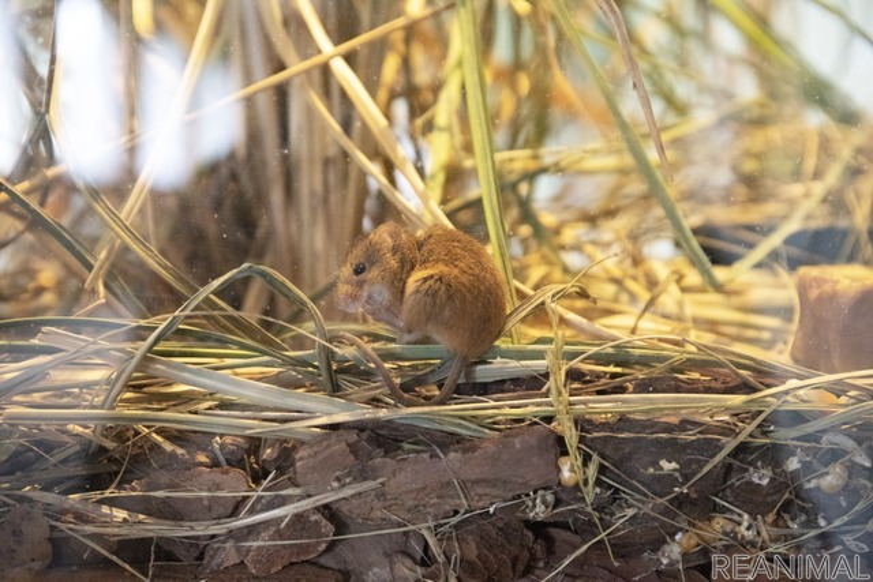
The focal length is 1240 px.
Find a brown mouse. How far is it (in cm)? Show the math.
Location: (427, 293)
Edge pixels: (355, 244), (495, 338)
Apparent size = √((495 − 355)² + (338 − 244)²) = 169 px
Actual size ≈ 4.6 cm
Depth = focal length × actual size / apparent size = 1240 × 4.6 / 169 = 33.8 cm
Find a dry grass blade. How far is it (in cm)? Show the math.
Location: (208, 379)
Edge pixels: (41, 335), (363, 409)
Apparent size = √((363 − 41)² + (409 − 335)²) = 330 px
Actual size ≈ 9.0 cm
Depth = focal length × actual size / apparent size = 1240 × 9.0 / 330 = 33.8 cm
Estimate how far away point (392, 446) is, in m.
0.322
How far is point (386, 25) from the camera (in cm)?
44.0
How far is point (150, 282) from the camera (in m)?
0.403
